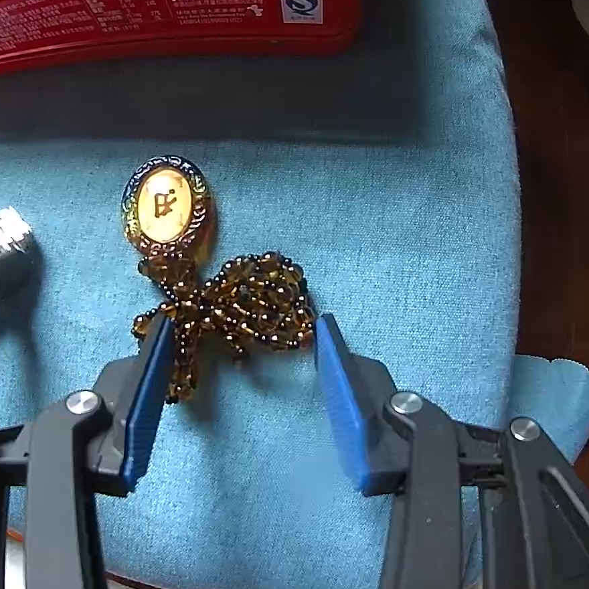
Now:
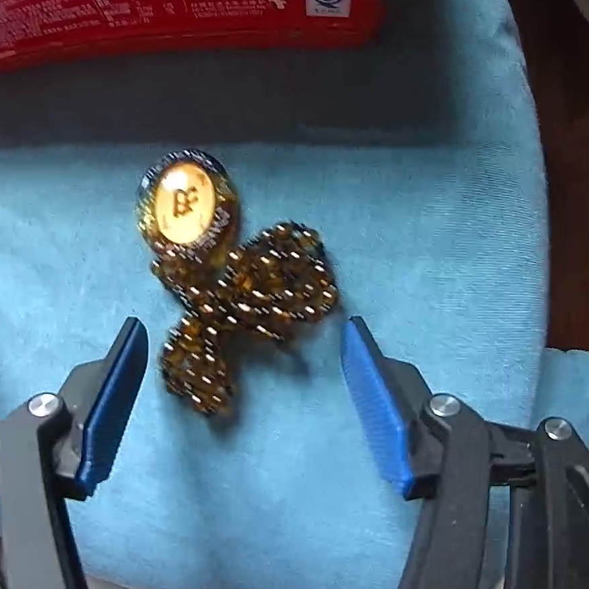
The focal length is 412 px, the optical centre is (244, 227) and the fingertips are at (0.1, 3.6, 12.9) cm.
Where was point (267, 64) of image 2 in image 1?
[247, 68]
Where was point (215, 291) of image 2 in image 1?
[200, 290]
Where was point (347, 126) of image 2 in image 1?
[320, 127]
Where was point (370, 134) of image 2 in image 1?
[343, 135]
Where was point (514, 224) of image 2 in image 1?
[481, 221]
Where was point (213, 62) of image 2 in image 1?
[198, 66]
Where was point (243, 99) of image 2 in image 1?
[224, 101]
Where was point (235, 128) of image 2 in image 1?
[215, 128]
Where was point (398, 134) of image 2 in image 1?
[370, 136]
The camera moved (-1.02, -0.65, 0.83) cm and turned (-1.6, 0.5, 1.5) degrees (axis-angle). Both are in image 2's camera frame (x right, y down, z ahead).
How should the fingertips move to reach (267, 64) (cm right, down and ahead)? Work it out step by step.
In image 1: (247, 68)
Lens distortion: small
With the camera's turn undone = (247, 68) rotated by (1.6, -0.5, -1.5) degrees = (239, 55)
Disparity in x = 239 - 267 = -28 px
Pixels from centre = 239 - 244 = -5 px
Depth = (focal length * move right - pixels from centre * move ahead) / disparity = (412 * (-1.02) - (-5) * 0.83) / (-28) = (-420.24 - (-4.15)) / (-28) = -416.09 / (-28) = 14.9 cm
Right of the camera: about 0.9 cm
Down from the camera: about -6.2 cm
From the fingertips = (right, down, depth) - fingertips = (0.9, -6.2, 14.9) - (0.1, 3.6, 12.9) = (0.8, -9.8, 2.0) cm
Is that point where the fingertips would close? no
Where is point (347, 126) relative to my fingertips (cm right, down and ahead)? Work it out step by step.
In image 1: (320, 127)
Lens distortion: small
With the camera's turn undone = (320, 127) rotated by (1.6, -0.5, -1.5) degrees = (314, 113)
Disparity in x = 314 - 347 = -33 px
Pixels from centre = 314 - 244 = 70 px
Depth = (focal length * move right - pixels from centre * move ahead) / disparity = (412 * (-1.02) - 70 * 0.83) / (-33) = (-420.24 - 58.1) / (-33) = -478.34 / (-33) = 14.5 cm
Right of the camera: about 3.8 cm
Down from the camera: about -3.7 cm
From the fingertips = (right, down, depth) - fingertips = (3.8, -3.7, 14.5) - (0.1, 3.6, 12.9) = (3.7, -7.3, 1.6) cm
Is that point where the fingertips would close? no
